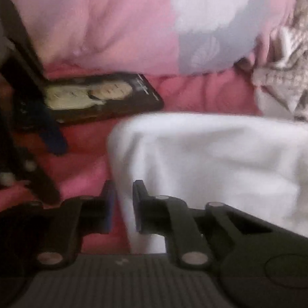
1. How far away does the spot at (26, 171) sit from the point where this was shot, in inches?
4.8 in
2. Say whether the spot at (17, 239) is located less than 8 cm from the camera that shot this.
yes
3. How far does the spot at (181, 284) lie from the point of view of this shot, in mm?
51 mm
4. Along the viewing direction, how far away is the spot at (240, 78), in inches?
13.0 in
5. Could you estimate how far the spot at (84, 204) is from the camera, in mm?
90 mm
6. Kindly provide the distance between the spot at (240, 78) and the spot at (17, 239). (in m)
0.344 m
